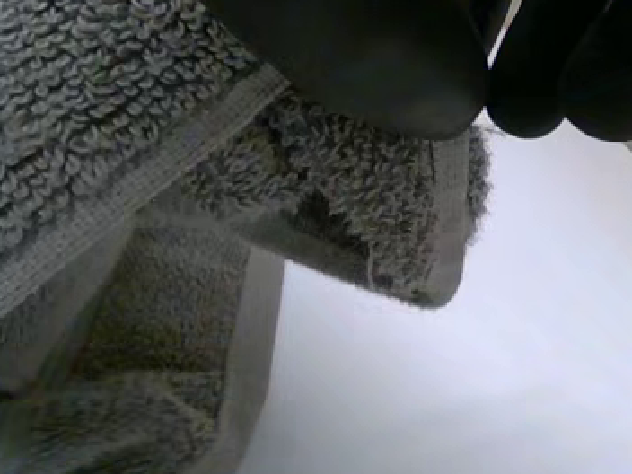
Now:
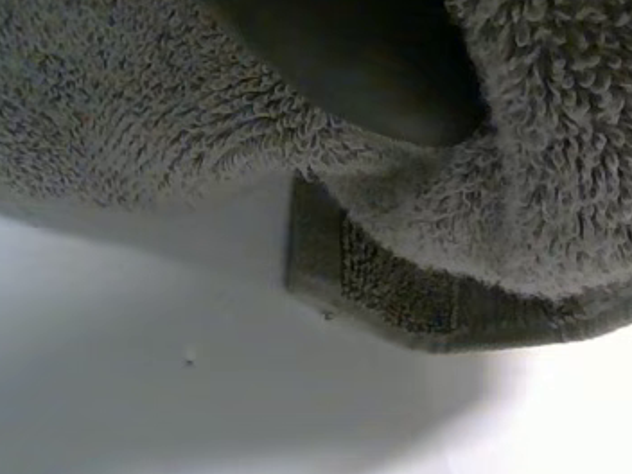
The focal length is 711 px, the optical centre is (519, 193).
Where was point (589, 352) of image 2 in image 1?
out of view
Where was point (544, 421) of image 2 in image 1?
out of view
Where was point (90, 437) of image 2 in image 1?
out of view
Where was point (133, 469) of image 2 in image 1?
out of view
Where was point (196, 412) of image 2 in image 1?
out of view
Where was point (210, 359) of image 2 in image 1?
out of view
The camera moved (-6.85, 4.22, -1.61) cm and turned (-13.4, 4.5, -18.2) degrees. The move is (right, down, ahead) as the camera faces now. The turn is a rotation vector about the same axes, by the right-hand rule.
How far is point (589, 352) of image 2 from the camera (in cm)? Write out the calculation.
In image 1: out of view, so can't triangulate
Estimated depth ~ 31.3 cm
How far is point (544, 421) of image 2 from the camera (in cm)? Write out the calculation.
In image 1: out of view, so can't triangulate
Estimated depth ~ 26.8 cm
